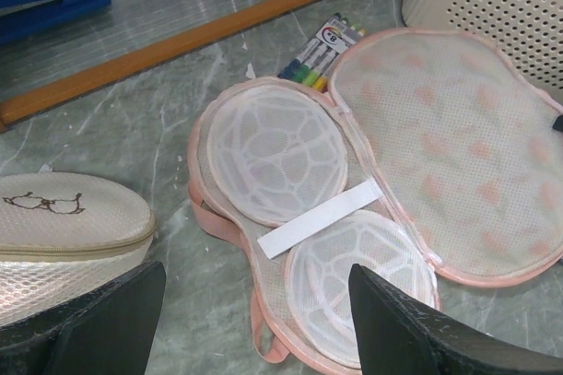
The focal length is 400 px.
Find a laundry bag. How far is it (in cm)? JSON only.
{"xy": [407, 174], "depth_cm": 42.2}
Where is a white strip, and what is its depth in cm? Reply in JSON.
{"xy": [364, 193], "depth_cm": 40.9}
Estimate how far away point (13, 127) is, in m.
0.38
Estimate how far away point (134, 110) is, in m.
0.41
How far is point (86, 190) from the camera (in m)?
0.33
